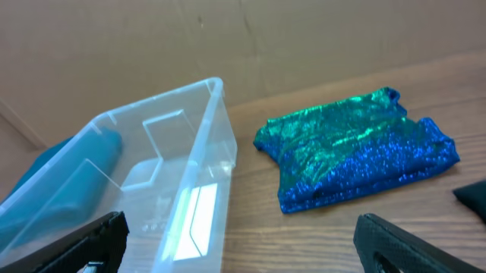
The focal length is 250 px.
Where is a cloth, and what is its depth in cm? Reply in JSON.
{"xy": [346, 146], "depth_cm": 31.1}
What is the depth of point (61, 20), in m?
0.595
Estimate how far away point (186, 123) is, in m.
0.475
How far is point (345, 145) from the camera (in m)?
0.312
